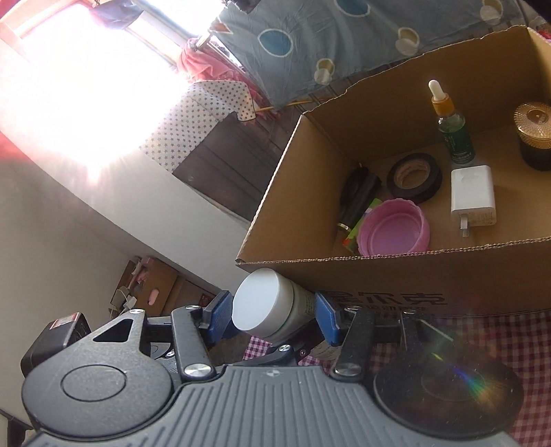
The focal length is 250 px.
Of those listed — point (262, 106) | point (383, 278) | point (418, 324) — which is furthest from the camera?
point (262, 106)

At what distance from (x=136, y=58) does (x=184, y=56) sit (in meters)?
0.412

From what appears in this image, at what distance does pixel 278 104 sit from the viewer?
161.9cm

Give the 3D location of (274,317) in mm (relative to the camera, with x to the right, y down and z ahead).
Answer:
(0, 50, 149)

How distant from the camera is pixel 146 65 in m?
1.461

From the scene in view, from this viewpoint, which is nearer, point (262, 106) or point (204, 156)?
point (204, 156)

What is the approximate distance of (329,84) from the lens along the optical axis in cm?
136.8

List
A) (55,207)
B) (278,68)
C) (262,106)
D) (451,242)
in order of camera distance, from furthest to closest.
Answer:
1. (262,106)
2. (278,68)
3. (55,207)
4. (451,242)

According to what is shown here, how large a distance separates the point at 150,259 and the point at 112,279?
19.51 inches

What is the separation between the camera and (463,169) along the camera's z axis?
0.578ft

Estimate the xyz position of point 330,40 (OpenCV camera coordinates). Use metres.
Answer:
(0.317, -1.082, 1.103)

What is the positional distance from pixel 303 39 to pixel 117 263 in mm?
1638

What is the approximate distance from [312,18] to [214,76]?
0.777 m

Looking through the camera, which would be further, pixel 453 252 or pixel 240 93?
pixel 240 93

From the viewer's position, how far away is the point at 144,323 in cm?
7.7

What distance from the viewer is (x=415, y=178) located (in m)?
0.238

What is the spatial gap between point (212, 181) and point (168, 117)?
35.2cm

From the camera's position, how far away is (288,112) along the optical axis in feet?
5.555

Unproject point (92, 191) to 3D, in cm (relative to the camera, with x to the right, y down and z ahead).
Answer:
(-59.7, -14.2, 68.5)

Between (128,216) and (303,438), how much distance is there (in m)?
0.887

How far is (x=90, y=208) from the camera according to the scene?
69.9 cm

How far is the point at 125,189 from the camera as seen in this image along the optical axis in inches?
30.12
